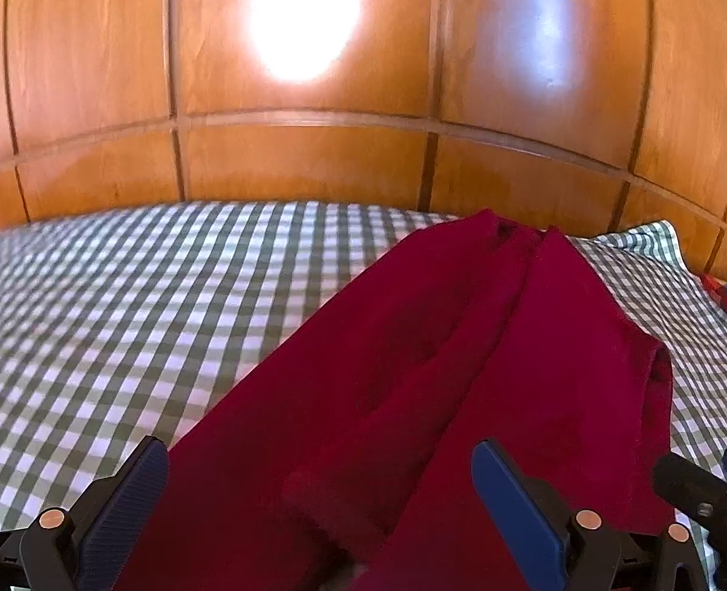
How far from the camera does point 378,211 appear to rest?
0.481 m

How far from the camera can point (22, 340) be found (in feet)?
0.771

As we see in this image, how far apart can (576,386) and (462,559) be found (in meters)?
0.170

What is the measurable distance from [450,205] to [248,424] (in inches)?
18.29

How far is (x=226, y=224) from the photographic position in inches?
16.72

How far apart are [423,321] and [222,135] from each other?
1.361ft

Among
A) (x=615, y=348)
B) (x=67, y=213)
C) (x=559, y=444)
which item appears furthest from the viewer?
(x=67, y=213)

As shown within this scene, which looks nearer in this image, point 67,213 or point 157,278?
point 157,278

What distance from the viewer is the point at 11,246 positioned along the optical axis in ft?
1.228

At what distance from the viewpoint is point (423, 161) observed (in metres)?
0.521

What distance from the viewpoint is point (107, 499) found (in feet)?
0.202

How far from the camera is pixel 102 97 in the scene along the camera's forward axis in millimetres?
419

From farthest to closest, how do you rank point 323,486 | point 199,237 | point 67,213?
point 67,213, point 199,237, point 323,486

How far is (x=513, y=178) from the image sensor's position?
0.530m

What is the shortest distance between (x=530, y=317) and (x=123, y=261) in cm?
42.5

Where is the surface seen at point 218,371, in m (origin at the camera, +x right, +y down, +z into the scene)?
(-0.101, 0.052, 0.241)

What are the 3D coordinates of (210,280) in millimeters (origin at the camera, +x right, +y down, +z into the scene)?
(-146, -17, 335)

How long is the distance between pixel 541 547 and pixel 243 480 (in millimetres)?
157

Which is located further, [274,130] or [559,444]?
[274,130]

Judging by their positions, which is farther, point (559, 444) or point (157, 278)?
point (157, 278)

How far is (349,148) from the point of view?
1.674 feet

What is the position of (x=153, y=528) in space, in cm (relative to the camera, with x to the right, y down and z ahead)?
(-10.3, 11.5, 13.6)

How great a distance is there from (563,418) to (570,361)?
0.059 meters
